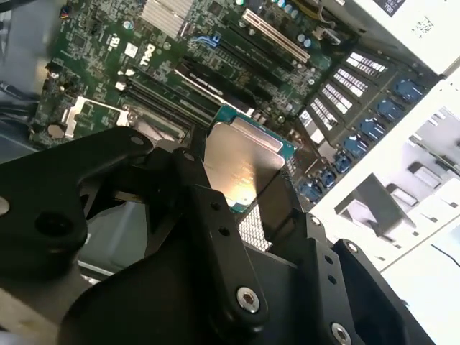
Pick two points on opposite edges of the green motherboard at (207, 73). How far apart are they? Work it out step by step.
Physical size ≈ 33.4 cm
Edges: (48, 73), (328, 73)
Apparent size = 328 − 48 = 280 px
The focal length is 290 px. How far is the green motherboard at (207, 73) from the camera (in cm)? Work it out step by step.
Distance = focal length × physical size ÷ apparent size = 290 × 33.4 ÷ 280 = 34.6 cm
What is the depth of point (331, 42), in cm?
27.7
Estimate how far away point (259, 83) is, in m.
0.34
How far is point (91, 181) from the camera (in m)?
0.08
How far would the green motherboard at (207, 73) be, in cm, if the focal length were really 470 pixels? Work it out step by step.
Distance = focal length × physical size ÷ apparent size = 470 × 33.4 ÷ 280 = 56.1 cm
